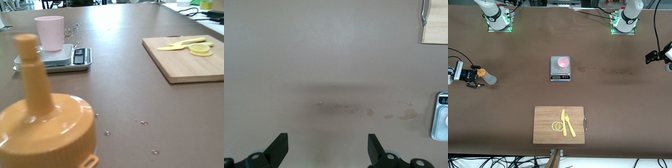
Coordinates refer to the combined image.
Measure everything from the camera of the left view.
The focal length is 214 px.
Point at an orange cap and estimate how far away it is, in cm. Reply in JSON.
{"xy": [42, 138], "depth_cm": 8.1}
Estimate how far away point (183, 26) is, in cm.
93.7
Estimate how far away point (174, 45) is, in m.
0.642
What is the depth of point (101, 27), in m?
0.984
